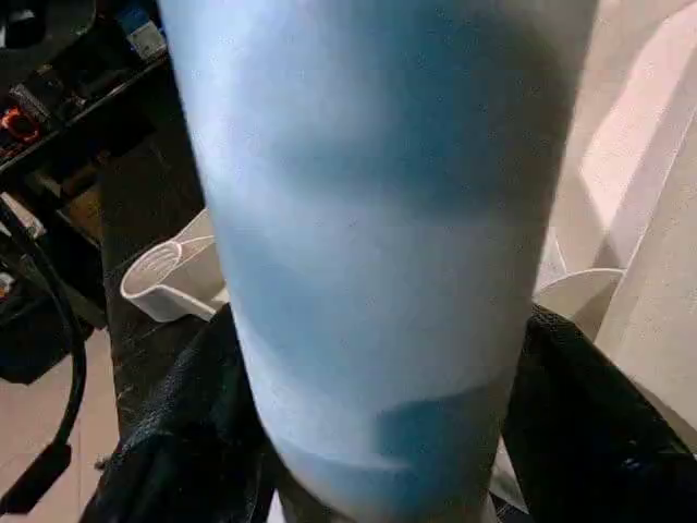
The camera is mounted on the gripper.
What depth does the camera see the surface at (415, 408) at? Report lengths in centimeters.

6.2 centimetres

Work out which of the surface at (644, 226) and the surface at (330, 306) is closer to the camera.

the surface at (330, 306)

I'm wondering how far the surface at (330, 306) is from the leg at (381, 218). Report lengths in centimeters.

1.4 centimetres

